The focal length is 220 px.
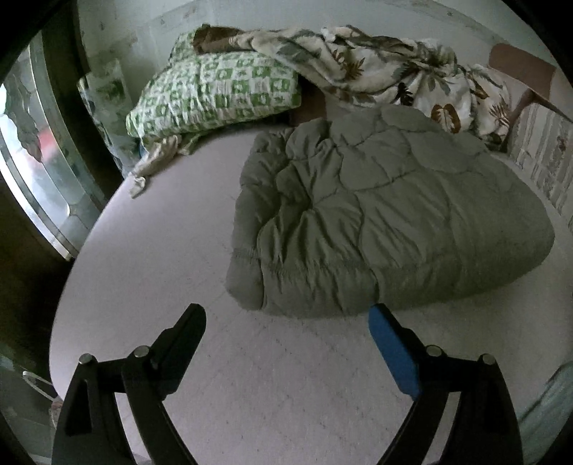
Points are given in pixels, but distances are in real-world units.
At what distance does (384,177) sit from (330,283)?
0.465 ft

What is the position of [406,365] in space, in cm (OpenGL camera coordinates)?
(4.7, -4.7, -6.6)

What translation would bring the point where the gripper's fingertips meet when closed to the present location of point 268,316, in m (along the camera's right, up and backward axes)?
(-0.019, -0.052, -0.119)

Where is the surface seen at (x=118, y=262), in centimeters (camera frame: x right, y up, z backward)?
(-32.5, -3.8, -34.1)

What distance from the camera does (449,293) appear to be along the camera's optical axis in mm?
190

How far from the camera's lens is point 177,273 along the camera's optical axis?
0.307 metres

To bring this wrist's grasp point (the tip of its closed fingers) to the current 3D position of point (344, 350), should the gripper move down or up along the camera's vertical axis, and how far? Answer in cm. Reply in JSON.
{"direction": "down", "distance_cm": 8.1}

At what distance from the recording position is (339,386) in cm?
18.7

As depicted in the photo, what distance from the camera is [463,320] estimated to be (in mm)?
195

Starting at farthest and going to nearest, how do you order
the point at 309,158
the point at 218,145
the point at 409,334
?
the point at 218,145 → the point at 309,158 → the point at 409,334

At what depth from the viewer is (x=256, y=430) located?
16.6 centimetres

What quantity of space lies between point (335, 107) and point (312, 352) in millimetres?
605

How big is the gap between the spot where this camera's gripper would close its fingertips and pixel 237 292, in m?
0.082

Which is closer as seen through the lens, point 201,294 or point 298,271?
point 298,271

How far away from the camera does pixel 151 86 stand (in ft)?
1.541

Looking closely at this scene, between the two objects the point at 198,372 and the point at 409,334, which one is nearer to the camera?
the point at 409,334

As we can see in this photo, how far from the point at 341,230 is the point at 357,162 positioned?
117mm

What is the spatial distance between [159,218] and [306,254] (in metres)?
0.349

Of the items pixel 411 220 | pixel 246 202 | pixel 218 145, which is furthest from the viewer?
pixel 218 145

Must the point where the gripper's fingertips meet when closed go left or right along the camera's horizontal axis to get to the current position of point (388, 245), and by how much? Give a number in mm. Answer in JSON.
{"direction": "right", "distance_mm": 94}

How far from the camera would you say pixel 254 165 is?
308mm

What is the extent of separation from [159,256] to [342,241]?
0.299m

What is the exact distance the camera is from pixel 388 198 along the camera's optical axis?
212mm

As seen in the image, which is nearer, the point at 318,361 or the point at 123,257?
the point at 318,361

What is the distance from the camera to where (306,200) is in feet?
0.860

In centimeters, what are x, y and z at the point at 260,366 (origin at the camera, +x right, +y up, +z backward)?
(-2.6, -13.4, -21.2)

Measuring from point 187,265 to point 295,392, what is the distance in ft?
0.773
